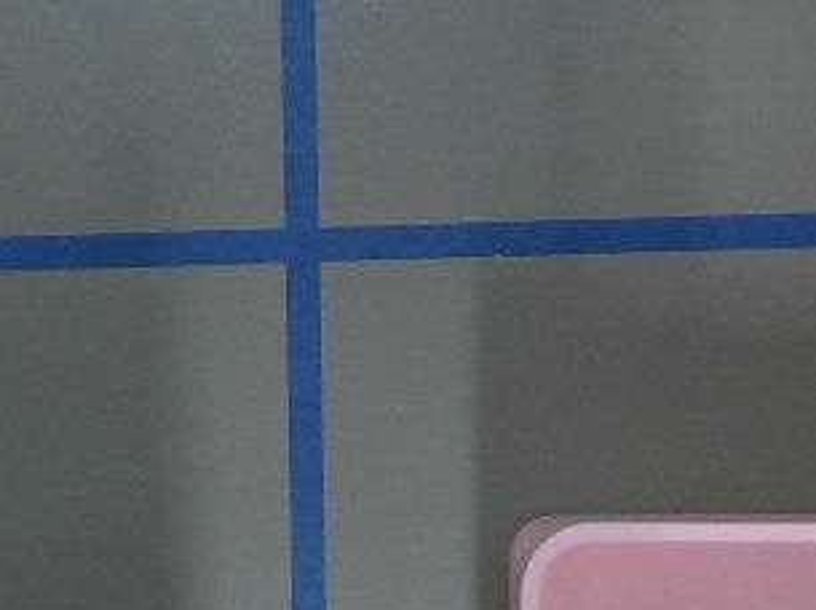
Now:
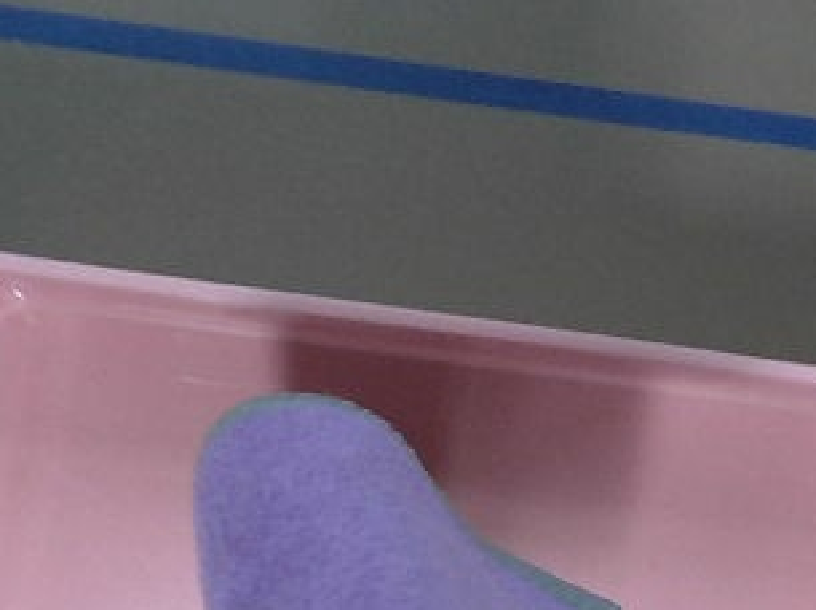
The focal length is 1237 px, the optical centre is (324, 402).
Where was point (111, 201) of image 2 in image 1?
[615, 403]
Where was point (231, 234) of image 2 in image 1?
[746, 416]
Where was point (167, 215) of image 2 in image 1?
[676, 408]
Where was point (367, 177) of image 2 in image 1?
out of view
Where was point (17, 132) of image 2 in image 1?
[509, 348]
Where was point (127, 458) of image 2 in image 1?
out of view
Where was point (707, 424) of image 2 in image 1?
out of view
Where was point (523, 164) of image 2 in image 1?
out of view
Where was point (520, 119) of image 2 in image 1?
out of view
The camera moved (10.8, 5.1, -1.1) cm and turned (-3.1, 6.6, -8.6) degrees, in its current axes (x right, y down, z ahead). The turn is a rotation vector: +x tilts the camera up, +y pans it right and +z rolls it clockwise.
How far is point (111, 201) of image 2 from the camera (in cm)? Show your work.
Same point in image 1: (615, 403)
Lens distortion: small
Without the rotation = (615, 403) rotated by (3.1, -6.6, 8.6) degrees = (470, 369)
Parallax in x = 470 - 111 = 359 px
Pixels from centre = 470 - 324 = 146 px
Depth = (focal length * move right - pixels from centre * move ahead) / parallax = (1237 * 10.8 - 146 * (-1.1)) / 359 = (13359.6 - (-160.6)) / 359 = 13520.2 / 359 = 37.7 cm
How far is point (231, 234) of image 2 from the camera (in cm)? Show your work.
Same point in image 1: (746, 416)
Lens distortion: small
Without the rotation = (746, 416) rotated by (3.1, -6.6, 8.6) degrees = (591, 400)
Parallax in x = 591 - 231 = 360 px
Pixels from centre = 591 - 324 = 267 px
Depth = (focal length * move right - pixels from centre * move ahead) / parallax = (1237 * 10.8 - 267 * (-1.1)) / 360 = (13359.6 - (-293.7)) / 360 = 13653.3 / 360 = 37.9 cm
